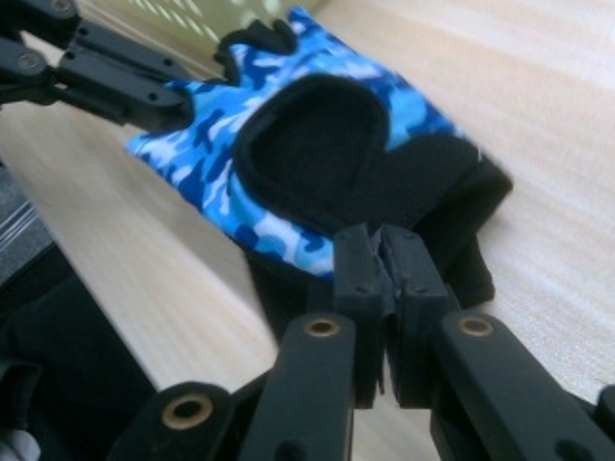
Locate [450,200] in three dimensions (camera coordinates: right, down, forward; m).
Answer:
(0.035, -0.007, 0.099)

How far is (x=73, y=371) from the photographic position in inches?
11.92

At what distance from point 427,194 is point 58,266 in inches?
18.60

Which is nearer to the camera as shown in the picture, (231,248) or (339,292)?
(339,292)

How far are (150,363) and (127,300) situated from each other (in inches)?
1.22

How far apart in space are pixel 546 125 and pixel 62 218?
22.1 centimetres

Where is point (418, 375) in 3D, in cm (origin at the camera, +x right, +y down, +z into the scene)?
(2.0, 2.6, 7.4)

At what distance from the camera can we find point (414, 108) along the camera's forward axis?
116 mm

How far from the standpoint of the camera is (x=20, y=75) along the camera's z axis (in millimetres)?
137

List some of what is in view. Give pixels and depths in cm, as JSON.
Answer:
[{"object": "glove", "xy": [310, 143], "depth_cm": 11.6}]

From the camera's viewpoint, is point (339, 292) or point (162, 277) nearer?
point (339, 292)

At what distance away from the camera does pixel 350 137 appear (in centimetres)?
11.3

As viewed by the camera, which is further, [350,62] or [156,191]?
[156,191]

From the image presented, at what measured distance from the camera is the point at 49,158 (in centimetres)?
23.8

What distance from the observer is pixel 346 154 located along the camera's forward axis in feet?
0.362

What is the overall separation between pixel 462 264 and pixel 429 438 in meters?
0.052

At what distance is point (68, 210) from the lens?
21.3 cm

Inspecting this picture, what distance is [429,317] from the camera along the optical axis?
0.071 m
